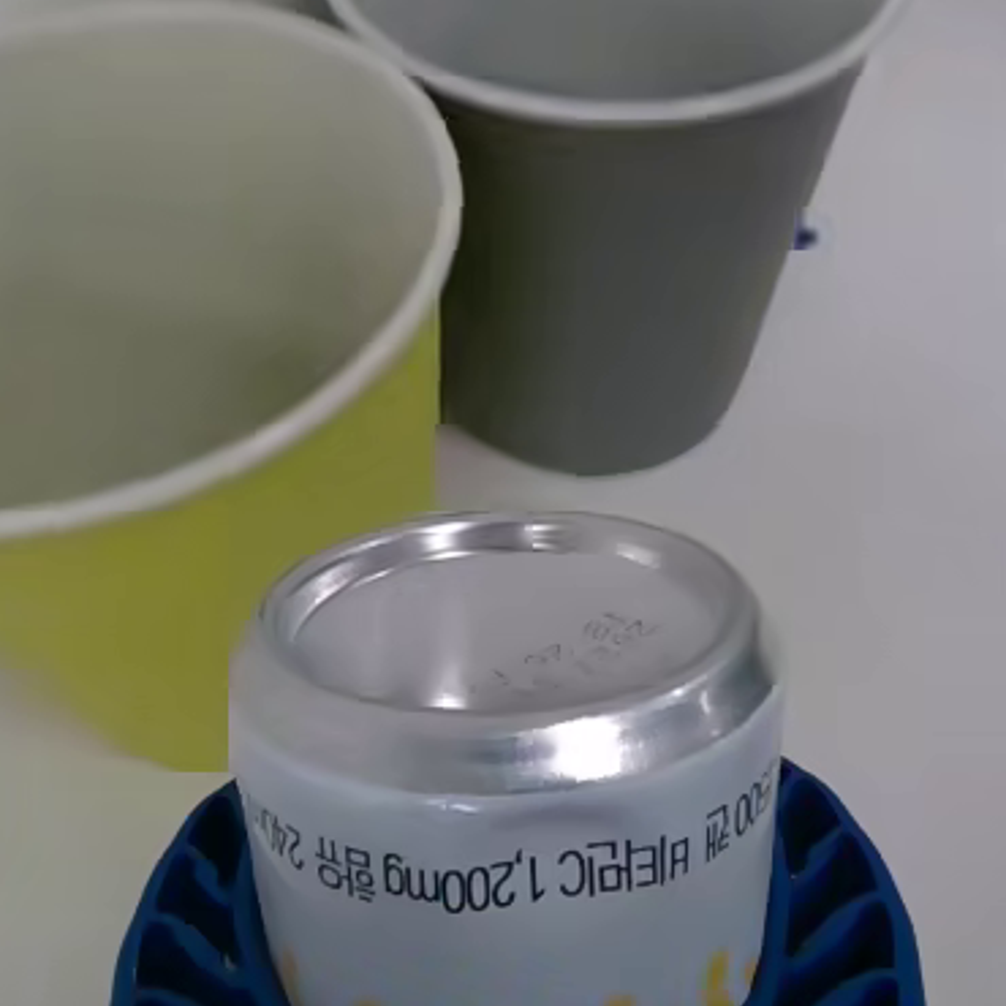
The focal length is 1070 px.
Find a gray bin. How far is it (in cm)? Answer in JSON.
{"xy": [613, 126], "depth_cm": 32.4}
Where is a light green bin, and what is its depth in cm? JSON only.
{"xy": [137, 368], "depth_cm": 44.8}
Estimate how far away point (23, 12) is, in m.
0.353
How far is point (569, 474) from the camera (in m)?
0.518
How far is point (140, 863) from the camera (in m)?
0.409
